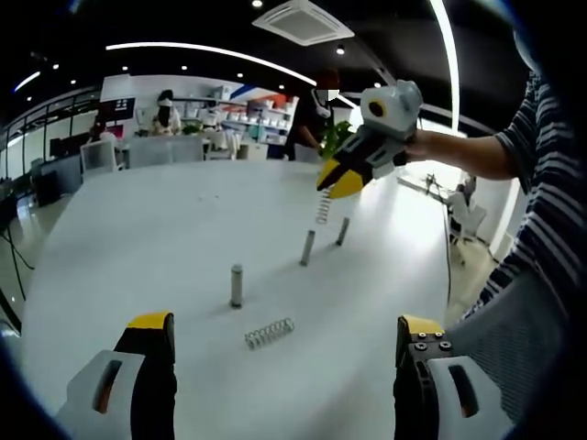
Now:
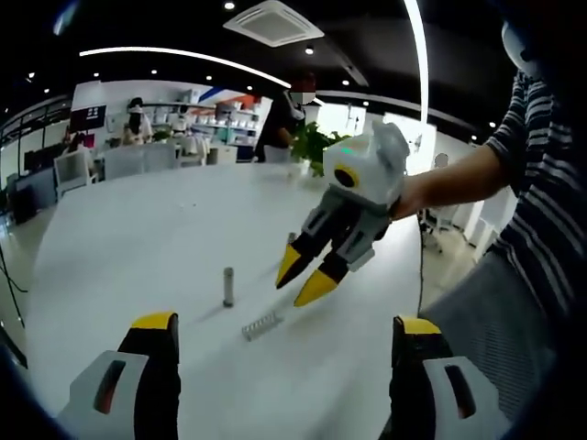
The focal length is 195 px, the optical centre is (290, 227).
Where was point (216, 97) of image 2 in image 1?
[248, 95]
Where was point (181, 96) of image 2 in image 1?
[212, 92]
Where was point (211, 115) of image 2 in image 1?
[242, 112]
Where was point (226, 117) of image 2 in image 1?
[257, 115]
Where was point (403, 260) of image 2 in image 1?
[428, 268]
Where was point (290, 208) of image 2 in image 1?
[315, 207]
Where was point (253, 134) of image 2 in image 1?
[284, 133]
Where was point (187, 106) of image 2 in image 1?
[217, 102]
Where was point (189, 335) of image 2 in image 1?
[187, 329]
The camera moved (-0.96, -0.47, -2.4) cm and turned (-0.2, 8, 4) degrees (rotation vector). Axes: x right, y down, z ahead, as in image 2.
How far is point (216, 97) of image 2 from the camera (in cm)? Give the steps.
Same point in image 1: (248, 95)
Lens distortion: too large to triangulate
Depth: about 411.9 cm
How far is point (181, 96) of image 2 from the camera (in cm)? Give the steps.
Same point in image 1: (212, 92)
Lens distortion: too large to triangulate
Depth: about 351.2 cm
